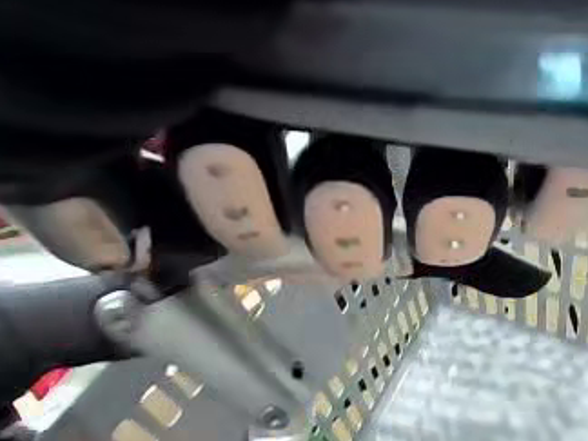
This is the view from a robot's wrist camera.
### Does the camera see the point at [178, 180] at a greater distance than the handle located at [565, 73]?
Yes

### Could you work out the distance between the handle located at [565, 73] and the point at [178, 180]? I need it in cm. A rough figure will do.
5 centimetres

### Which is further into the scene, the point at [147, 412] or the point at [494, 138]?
The point at [147, 412]

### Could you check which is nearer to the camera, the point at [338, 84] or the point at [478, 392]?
The point at [338, 84]

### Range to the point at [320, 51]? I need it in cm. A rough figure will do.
6 centimetres

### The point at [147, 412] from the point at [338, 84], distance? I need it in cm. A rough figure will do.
16 centimetres

